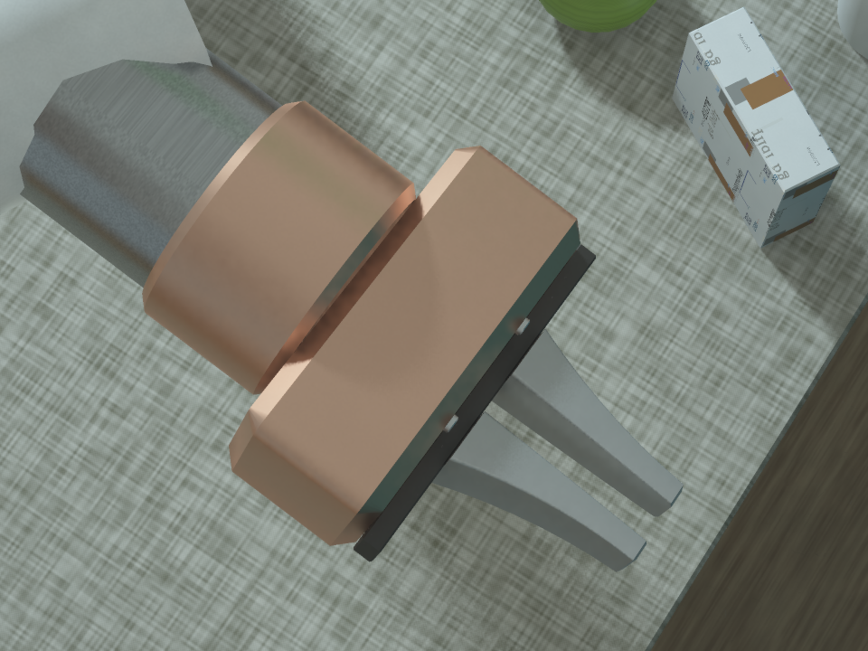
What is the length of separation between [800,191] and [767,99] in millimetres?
42

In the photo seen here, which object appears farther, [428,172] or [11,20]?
[428,172]

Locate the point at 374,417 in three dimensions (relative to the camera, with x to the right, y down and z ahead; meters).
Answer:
(-0.015, 0.023, 0.534)

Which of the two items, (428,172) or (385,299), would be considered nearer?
(385,299)

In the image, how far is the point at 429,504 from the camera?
0.934 m

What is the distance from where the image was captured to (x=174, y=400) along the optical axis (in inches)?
37.35

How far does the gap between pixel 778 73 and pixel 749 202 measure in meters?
0.064

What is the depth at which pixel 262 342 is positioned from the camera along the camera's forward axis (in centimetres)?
53.8

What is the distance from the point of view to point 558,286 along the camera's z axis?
57.6cm

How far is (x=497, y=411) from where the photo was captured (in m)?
0.947

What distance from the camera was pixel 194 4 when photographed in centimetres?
100.6

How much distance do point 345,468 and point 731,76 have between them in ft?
1.441

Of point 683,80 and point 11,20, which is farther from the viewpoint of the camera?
point 683,80

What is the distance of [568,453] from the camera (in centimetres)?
57.4

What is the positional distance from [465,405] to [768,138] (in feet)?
1.271

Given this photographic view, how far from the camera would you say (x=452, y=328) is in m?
0.547

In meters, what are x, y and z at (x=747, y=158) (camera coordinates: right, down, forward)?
(0.135, -0.072, 0.926)
